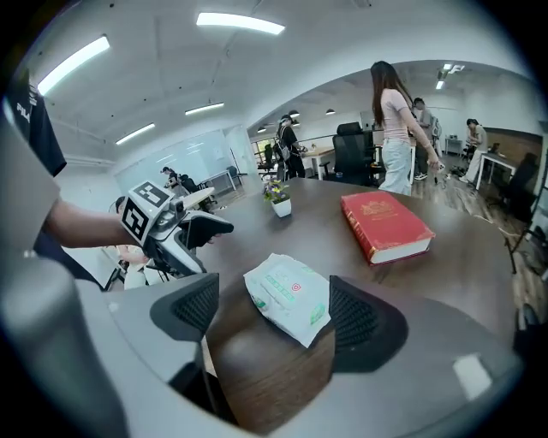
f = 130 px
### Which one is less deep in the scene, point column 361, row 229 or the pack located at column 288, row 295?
pack located at column 288, row 295

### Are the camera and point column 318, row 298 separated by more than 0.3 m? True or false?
False.

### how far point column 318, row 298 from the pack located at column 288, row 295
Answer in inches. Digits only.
2.1

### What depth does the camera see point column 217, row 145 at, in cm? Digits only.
451.2

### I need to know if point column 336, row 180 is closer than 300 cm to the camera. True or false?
True.

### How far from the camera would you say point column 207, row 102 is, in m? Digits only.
3.665

